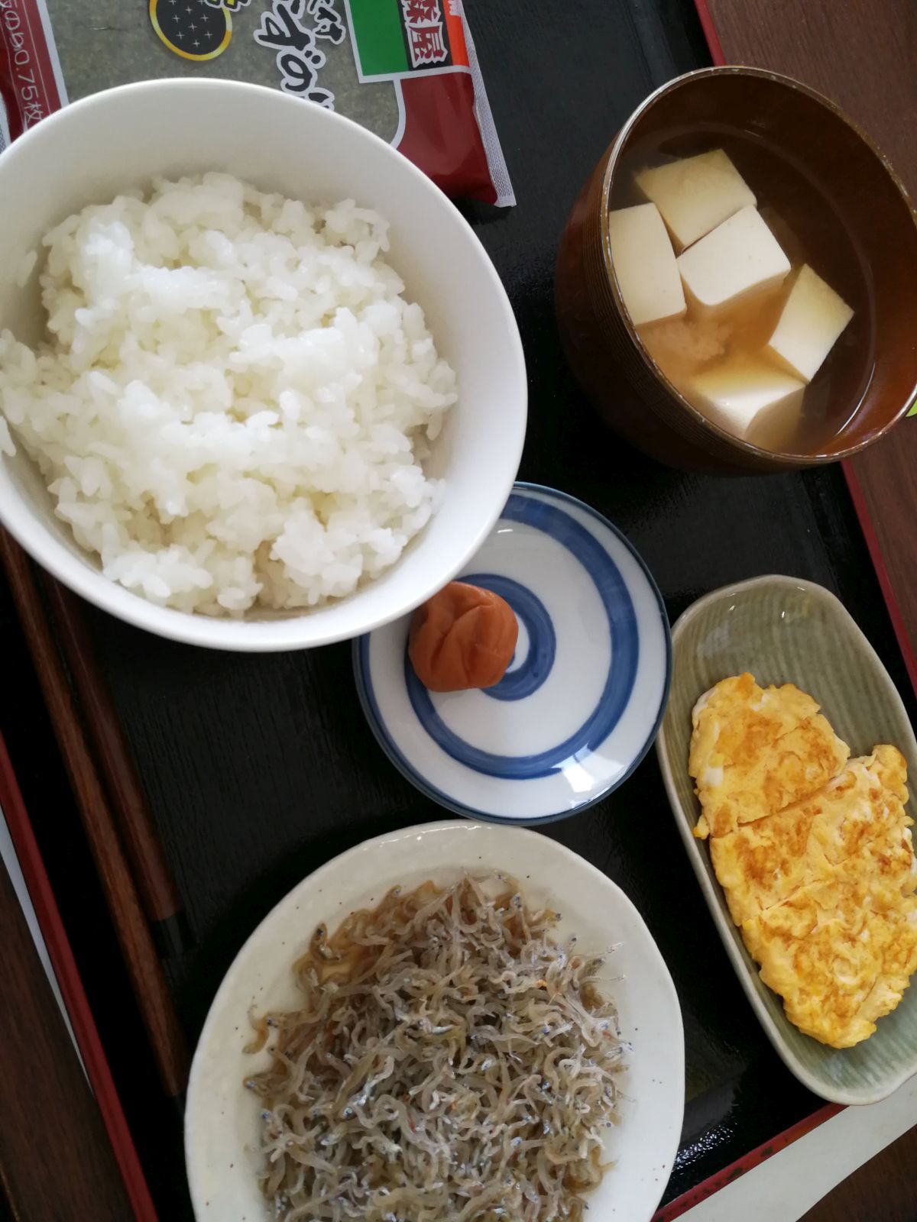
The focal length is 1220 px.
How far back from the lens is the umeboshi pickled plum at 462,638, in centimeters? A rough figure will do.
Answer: 34 cm
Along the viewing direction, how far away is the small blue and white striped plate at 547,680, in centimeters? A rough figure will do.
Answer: 37 cm
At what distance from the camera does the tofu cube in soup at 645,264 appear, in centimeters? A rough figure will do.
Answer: 35 cm
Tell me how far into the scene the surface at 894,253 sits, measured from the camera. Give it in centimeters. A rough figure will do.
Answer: 36 cm
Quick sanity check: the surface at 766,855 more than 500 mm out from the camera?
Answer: no
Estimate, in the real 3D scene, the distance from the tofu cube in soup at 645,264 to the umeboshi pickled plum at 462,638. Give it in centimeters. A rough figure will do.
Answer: 12 cm
